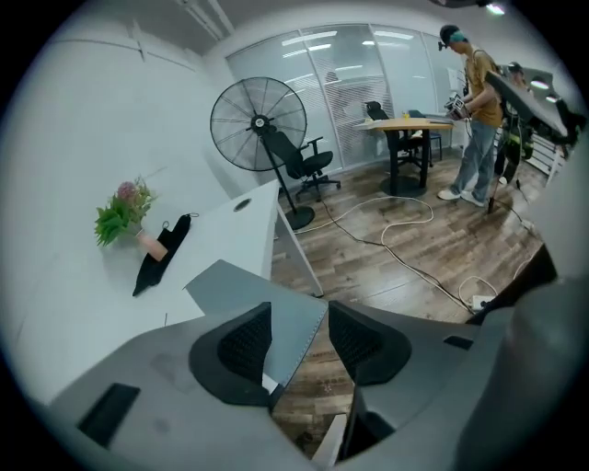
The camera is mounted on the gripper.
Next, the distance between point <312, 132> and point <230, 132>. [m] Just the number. 1.36
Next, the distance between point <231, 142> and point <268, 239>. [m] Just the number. 1.08
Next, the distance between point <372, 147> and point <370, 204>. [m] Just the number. 1.33
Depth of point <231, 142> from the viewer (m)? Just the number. 0.90
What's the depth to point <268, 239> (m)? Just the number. 0.24
